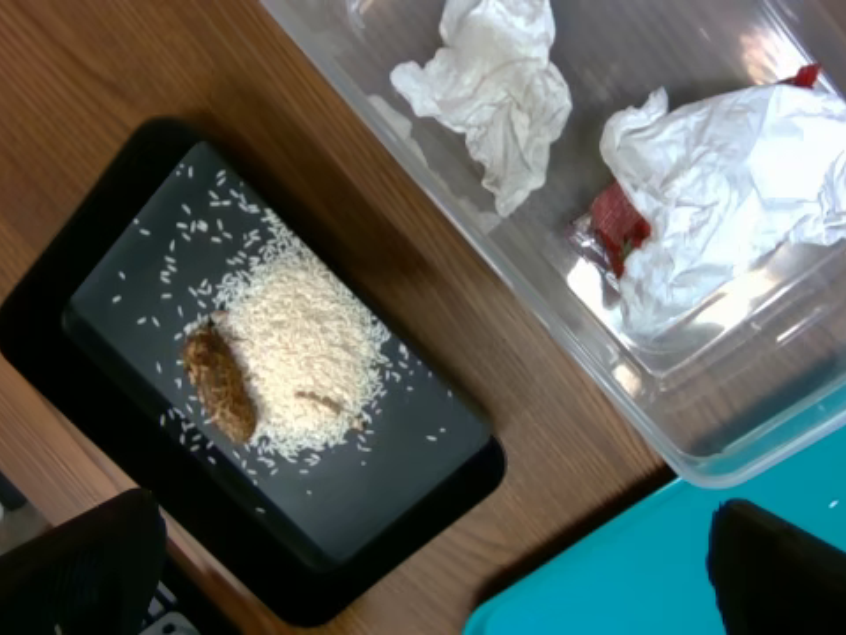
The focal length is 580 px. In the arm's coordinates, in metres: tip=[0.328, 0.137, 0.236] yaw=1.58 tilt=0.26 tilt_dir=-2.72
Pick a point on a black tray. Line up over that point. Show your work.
Black tray: at (309, 545)
Where the gripper would land: (483, 288)
Gap right in the image ≈ -0.113 m
Gap up in the image ≈ -0.179 m
Image right, in the arm's axes = (cos(yaw), sin(yaw)) = (cos(1.58), sin(1.58)) = (-0.009, 1.000)
Image up, in the arm's axes = (-sin(yaw), cos(yaw)) = (-1.000, -0.009)
Move = gap right · image right + gap up · image up = -0.113 · (-0.009, 1.000) + (-0.179) · (-1.000, -0.009) = (0.180, -0.111) m
New position = tip + move = (0.328, 0.137) + (0.180, -0.111) = (0.508, 0.026) m
Distance to move = √(0.180² + (-0.111)²) = 0.211 m
Lined up before the move (within 0.02 m)? 0.211 ≥ 0.02, so no
